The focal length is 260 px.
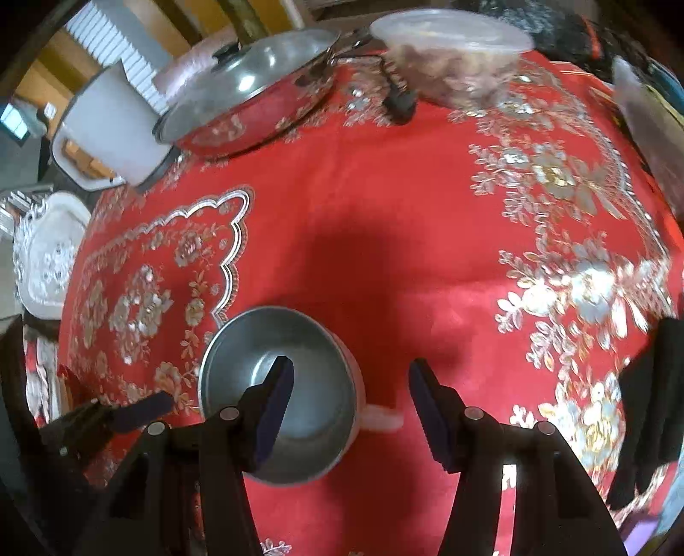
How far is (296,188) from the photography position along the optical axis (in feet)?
0.74

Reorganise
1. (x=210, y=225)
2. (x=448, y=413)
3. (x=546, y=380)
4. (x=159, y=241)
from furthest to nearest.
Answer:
(x=159, y=241) > (x=210, y=225) > (x=546, y=380) > (x=448, y=413)

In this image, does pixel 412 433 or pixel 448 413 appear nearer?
pixel 448 413

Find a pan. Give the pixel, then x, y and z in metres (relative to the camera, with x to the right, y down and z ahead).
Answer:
(252, 99), at (-0.086, -0.175, 0.176)

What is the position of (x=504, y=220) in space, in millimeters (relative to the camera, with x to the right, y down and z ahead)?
(116, -55, 166)

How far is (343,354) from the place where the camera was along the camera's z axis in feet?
0.41

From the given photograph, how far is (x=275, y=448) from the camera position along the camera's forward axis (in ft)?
0.48

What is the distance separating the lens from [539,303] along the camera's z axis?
0.14 metres

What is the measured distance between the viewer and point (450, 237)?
0.573 ft

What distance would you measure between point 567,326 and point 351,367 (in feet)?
0.49

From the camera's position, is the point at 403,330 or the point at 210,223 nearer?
the point at 403,330

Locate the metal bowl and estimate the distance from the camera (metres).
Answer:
(318,395), 0.160 metres

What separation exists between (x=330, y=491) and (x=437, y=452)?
117 mm

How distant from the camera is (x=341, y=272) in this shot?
0.618 ft

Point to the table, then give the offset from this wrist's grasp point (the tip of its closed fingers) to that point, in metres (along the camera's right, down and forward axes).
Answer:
(385, 214), offset (0.026, -0.097, 0.064)

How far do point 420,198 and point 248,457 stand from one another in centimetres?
19.6

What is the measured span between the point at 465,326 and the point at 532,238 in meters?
0.09

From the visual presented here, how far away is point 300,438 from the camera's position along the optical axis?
15.4cm

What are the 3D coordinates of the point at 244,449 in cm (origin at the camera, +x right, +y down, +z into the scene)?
(-3.2, 4.8, 6.6)

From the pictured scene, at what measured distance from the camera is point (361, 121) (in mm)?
234
